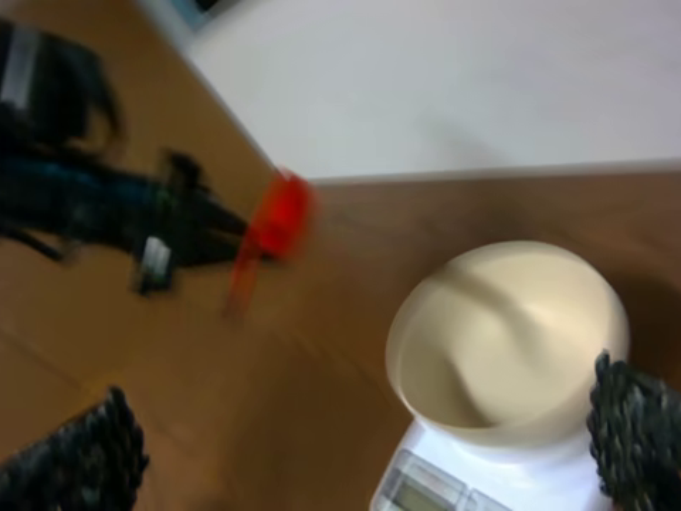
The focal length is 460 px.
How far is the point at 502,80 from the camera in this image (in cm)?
53.9

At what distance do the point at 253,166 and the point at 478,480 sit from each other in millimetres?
862

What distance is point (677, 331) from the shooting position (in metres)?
0.358

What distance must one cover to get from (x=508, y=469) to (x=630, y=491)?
0.976 feet

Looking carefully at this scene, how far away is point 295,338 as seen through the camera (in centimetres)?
64.2

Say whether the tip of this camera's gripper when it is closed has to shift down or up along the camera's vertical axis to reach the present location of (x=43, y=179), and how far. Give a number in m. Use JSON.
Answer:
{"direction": "up", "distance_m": 0.081}

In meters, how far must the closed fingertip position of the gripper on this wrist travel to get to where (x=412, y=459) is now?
0.329

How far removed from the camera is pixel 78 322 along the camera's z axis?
88.3 centimetres

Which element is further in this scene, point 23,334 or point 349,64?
point 23,334

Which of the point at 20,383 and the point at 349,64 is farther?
the point at 20,383

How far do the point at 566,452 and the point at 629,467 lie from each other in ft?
0.925

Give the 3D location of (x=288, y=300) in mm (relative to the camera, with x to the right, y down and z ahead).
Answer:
(-81, 69, 722)

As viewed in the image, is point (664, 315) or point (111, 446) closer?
point (111, 446)

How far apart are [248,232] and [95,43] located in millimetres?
757

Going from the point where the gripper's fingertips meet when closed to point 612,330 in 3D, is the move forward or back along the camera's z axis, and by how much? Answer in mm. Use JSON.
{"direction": "forward", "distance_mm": 188}

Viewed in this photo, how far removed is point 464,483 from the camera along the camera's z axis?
35.0cm

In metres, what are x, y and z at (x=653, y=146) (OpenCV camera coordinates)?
(0.336, -0.117, 0.484)

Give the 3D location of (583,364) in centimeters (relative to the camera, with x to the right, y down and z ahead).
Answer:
(18.1, 8.1, 33.8)

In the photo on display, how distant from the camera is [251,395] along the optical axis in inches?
23.92

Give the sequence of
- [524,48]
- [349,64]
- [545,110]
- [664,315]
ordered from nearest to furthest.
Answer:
[664,315]
[524,48]
[545,110]
[349,64]

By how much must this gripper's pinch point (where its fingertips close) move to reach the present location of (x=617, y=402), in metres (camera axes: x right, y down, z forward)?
(0.048, -0.008, -0.015)

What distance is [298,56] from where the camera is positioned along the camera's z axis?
0.740 meters

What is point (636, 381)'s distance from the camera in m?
0.078

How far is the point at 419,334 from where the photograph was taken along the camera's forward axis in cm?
39.5

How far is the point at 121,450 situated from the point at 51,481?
19 mm

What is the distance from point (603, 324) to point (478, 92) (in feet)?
1.203

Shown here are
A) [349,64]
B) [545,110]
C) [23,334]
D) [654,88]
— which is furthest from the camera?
[23,334]
